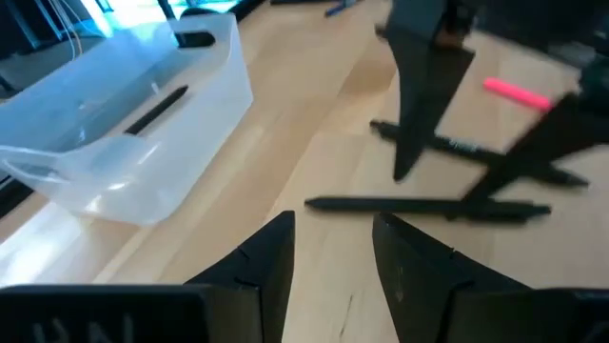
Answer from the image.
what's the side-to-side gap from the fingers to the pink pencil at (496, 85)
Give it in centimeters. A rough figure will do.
About 15 cm right, I think.
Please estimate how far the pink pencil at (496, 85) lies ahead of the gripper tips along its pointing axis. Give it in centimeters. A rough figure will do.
The pink pencil at (496, 85) is 18 cm ahead.
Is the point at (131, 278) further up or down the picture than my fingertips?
In the picture, the point at (131, 278) appears further down.
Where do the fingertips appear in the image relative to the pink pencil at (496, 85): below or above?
The fingertips appear below the pink pencil at (496, 85) in the image.
